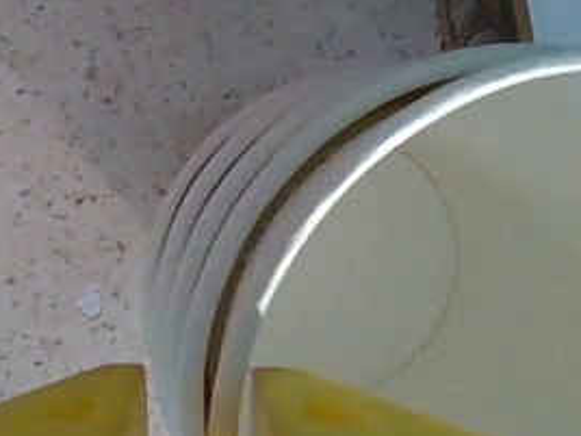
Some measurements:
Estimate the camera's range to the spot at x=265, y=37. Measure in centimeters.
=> 26.3 cm.
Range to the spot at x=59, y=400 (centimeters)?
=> That's 8.2 cm.
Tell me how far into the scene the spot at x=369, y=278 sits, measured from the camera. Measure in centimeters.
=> Roughly 20.4 cm.
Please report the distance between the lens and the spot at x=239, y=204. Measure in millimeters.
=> It's about 109 mm away.
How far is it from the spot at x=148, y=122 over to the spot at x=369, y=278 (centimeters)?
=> Roughly 9.3 cm in a straight line.
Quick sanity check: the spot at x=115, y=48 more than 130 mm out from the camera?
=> yep
